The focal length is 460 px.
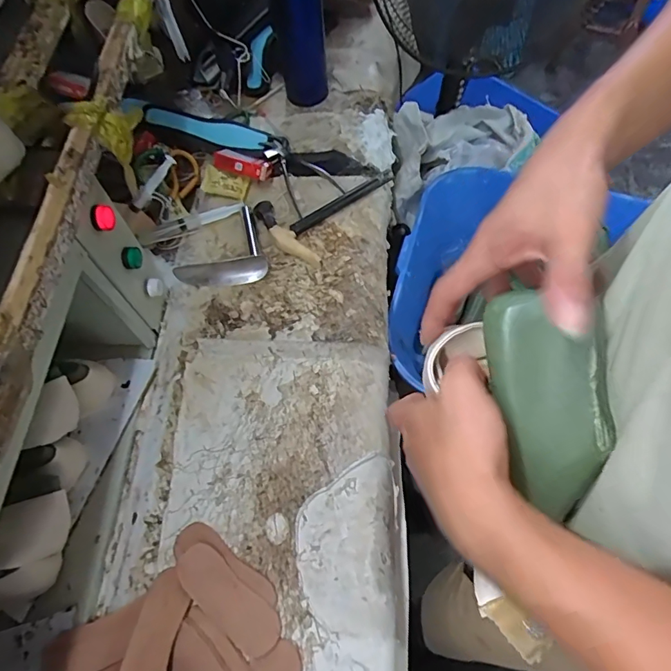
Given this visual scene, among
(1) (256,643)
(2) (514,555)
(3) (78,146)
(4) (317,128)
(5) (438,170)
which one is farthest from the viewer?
(5) (438,170)

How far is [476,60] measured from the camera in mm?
970

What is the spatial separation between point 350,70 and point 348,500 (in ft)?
2.60

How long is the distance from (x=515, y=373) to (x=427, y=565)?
3.251ft

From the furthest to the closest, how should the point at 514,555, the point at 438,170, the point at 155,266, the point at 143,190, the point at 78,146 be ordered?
the point at 438,170
the point at 155,266
the point at 143,190
the point at 78,146
the point at 514,555

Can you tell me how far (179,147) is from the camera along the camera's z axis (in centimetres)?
79.5

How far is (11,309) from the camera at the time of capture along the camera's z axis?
37.1 cm

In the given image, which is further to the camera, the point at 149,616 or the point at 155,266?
the point at 155,266

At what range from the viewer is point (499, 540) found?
0.23 m

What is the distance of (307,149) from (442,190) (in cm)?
29.3

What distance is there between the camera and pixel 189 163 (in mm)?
801

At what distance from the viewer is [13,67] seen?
1.554 ft

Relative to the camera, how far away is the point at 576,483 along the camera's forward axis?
295mm

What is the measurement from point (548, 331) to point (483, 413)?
7.0 centimetres

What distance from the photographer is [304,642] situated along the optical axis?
51.3 centimetres

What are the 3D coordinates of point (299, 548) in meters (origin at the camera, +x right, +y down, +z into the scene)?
(-0.043, 0.253, 0.552)

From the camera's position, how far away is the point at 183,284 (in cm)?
70.9

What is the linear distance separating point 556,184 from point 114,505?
0.59 metres

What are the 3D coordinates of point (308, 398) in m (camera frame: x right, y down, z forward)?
(-0.036, 0.086, 0.626)

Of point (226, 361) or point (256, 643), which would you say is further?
point (226, 361)

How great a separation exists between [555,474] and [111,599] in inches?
20.55

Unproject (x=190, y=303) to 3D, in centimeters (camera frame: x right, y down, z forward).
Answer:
(-21.8, -4.8, 69.8)

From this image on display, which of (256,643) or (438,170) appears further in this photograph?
(438,170)
